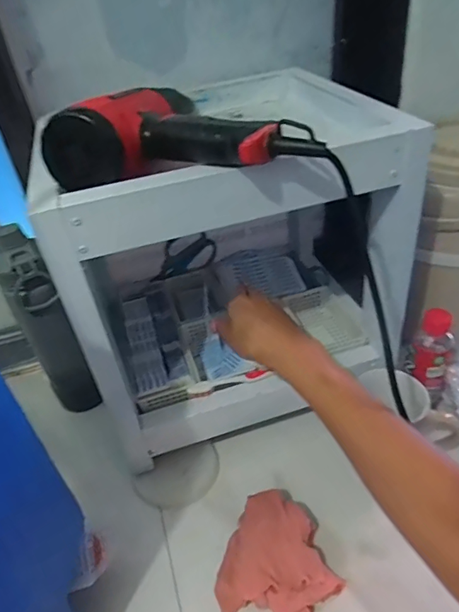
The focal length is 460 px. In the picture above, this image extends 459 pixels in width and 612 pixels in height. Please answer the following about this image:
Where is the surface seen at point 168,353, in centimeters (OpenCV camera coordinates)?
(-7.9, 6.2, 60.1)

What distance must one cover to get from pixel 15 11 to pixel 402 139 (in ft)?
1.506

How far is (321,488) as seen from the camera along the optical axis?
1.766 feet

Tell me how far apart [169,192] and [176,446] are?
312 mm

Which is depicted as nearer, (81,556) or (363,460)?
(363,460)

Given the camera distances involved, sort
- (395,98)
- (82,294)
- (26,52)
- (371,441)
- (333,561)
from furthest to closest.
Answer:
(395,98), (26,52), (333,561), (82,294), (371,441)

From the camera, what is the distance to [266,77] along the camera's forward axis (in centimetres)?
64.4

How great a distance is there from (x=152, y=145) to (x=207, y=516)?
414 mm

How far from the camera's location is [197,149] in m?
0.391

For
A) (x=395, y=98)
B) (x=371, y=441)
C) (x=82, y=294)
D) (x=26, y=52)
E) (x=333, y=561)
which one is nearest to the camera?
(x=371, y=441)

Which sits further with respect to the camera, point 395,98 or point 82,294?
point 395,98

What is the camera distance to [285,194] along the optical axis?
0.409 m

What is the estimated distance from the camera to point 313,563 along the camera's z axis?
0.468 m

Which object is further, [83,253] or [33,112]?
[33,112]

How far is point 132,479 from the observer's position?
22.51 inches

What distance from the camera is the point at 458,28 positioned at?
60.8 cm

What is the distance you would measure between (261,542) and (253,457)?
0.383ft

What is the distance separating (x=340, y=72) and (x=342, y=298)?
32.2 centimetres

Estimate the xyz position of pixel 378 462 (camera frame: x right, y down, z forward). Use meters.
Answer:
(0.117, 0.123, 0.366)

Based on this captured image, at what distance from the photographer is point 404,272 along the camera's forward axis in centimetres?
50.7

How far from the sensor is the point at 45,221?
0.363 metres

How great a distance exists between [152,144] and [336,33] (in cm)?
39.8

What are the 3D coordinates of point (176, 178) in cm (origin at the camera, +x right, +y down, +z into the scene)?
(-4.5, -10.8, 39.2)
